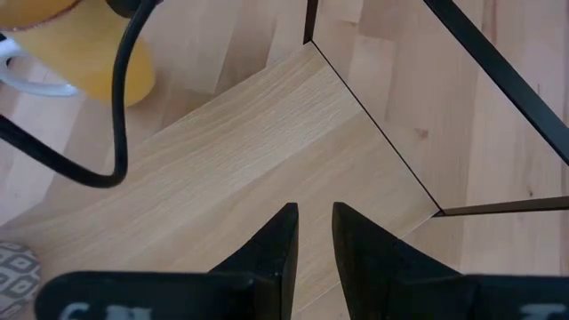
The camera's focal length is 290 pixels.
Question: For the fingertips to meet the mug, what sideways, vertical and forward/back shift is required? Give it in cm.
Answer: left: 14.7, up: 7.2, forward: 9.6

